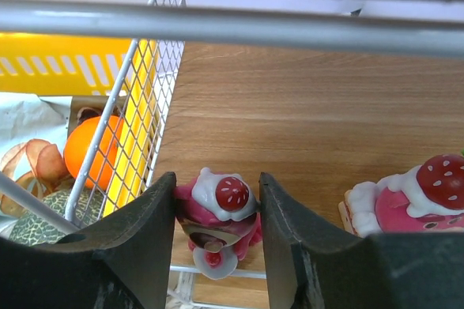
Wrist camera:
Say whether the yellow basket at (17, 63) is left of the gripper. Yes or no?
Yes.

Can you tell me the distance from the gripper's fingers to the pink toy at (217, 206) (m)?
0.029 metres.

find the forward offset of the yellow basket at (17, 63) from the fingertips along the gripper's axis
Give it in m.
0.187 metres.

